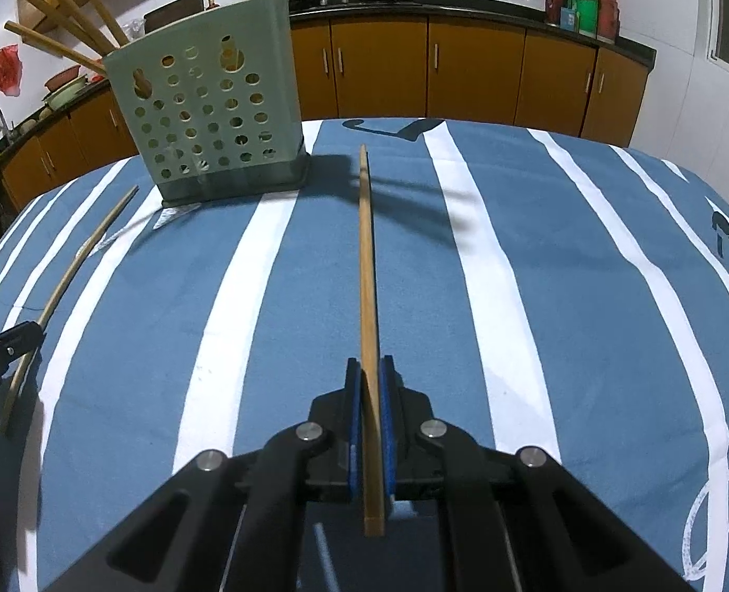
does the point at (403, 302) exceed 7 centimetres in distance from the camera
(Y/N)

Y.

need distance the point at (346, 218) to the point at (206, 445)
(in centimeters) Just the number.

15.3

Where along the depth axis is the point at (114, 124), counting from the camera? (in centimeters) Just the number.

111.9

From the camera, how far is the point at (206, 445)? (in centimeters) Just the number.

11.4

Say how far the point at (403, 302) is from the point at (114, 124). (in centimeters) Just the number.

186.8

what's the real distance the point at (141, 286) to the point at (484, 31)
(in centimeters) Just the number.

141.5

